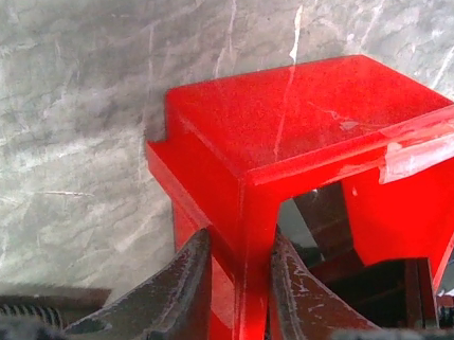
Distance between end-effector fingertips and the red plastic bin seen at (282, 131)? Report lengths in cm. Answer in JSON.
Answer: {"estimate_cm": 3.9}
